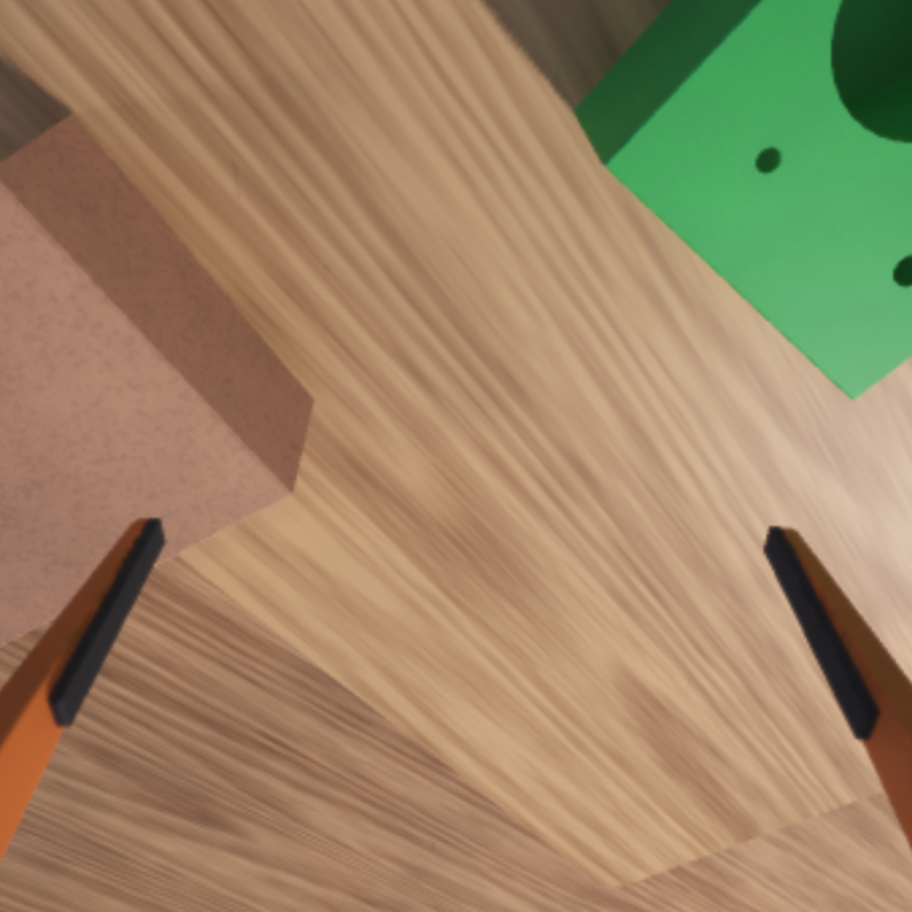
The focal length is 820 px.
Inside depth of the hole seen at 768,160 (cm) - 0.3 centimeters
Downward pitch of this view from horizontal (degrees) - 54 deg
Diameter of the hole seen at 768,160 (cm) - 0.5 centimeters
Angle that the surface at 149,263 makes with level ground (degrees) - 90 deg
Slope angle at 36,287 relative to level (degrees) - 0 deg
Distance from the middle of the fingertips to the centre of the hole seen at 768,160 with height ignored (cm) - 7.1 centimeters
